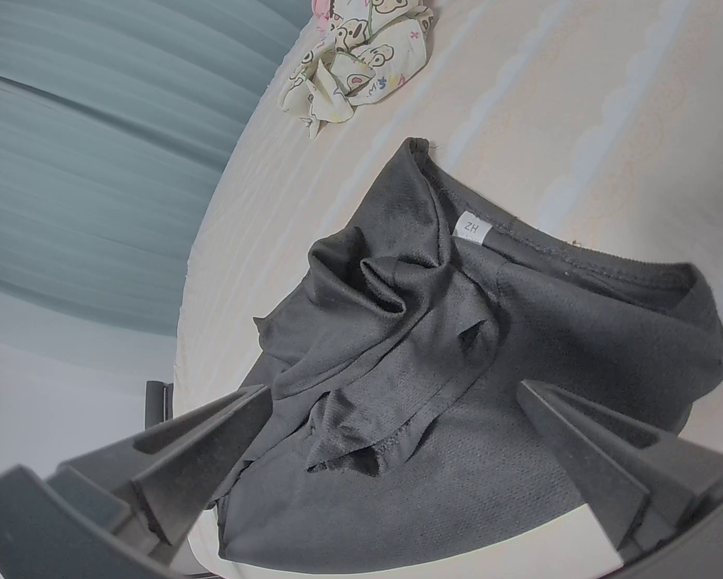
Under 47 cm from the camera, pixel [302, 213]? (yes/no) yes
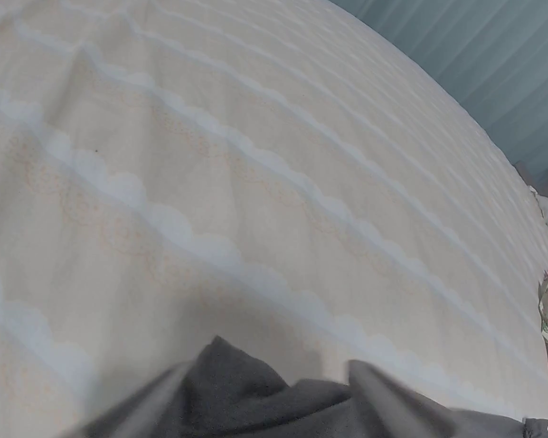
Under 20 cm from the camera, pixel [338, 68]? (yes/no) no
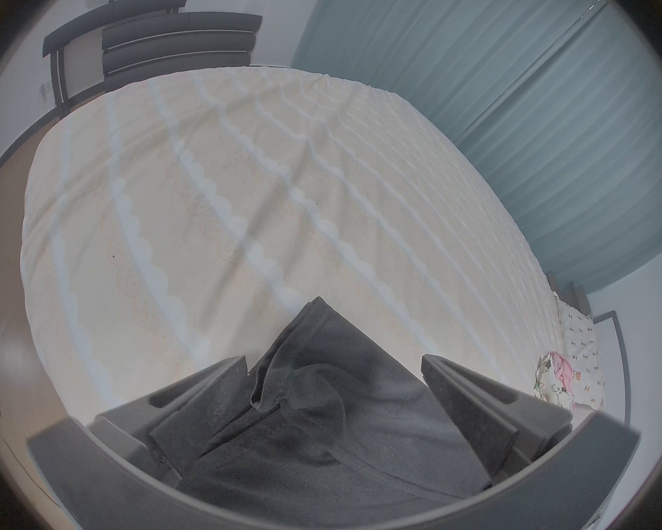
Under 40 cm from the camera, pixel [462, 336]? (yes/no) yes
